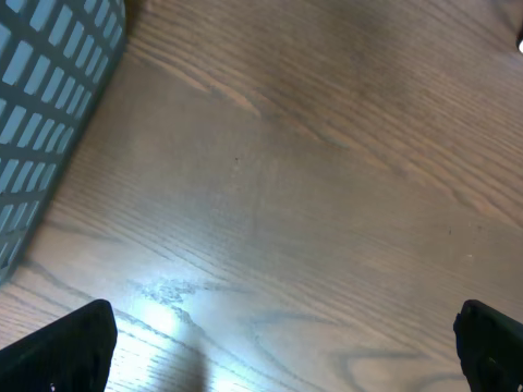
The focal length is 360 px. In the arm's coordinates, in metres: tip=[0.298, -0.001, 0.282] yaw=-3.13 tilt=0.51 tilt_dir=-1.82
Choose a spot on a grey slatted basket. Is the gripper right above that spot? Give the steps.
Grey slatted basket: pixel (26, 53)
Spot straight below the gripper: (242, 236)
Gap right in the image: about -0.138 m
Gap up in the image: about 0.124 m
Image right, in the arm's axes = (cos(yaw), sin(yaw)) = (cos(-3.13), sin(-3.13)) = (-1.000, -0.012)
Image up, in the arm's axes = (-sin(yaw), cos(yaw)) = (0.012, -1.000)
Move = gap right * image right + gap up * image up = -0.138 * (-1.000, -0.012) + 0.124 * (0.012, -1.000) = (0.139, -0.122) m
Target = tip + move = (0.298, -0.001) + (0.139, -0.122) = (0.437, -0.123) m
Distance to move = sqrt(0.139^2 + (-0.122)^2) = 0.185 m
Lined up (within 0.02 m)? 0.185 >= 0.02, so no
